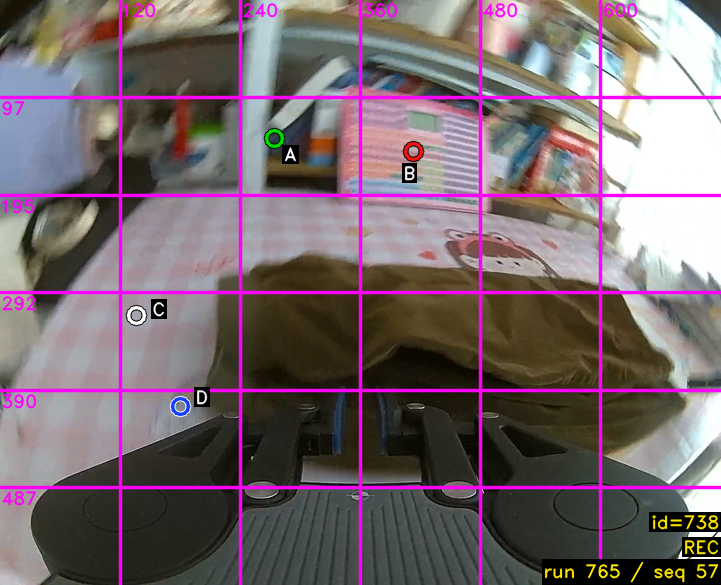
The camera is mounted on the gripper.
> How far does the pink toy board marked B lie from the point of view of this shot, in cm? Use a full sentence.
Looking through the camera, the pink toy board marked B is about 55.6 cm away.
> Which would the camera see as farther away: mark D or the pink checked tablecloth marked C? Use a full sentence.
Of mark D and the pink checked tablecloth marked C, the one sitting further away is the pink checked tablecloth marked C.
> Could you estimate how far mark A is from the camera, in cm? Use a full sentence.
In this image, the depth of mark A is roughly 56.5 cm.
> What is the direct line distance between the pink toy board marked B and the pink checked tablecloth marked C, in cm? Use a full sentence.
The real-world distance between the pink toy board marked B and the pink checked tablecloth marked C is approximately 51.3 cm.
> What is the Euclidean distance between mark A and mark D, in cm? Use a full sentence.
The Euclidean distance from mark A to mark D measures 53.3 cm.
